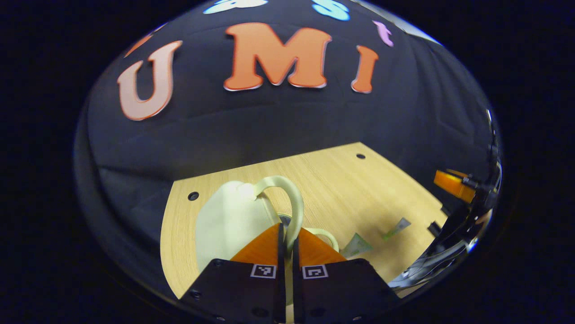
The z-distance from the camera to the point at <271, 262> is 6.9 cm.
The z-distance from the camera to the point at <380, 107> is 46.2 cm.
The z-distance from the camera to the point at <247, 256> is 7.4 cm.
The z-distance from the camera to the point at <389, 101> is 43.0 cm.
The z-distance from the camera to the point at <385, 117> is 49.5 cm.
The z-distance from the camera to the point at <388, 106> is 45.1 cm.
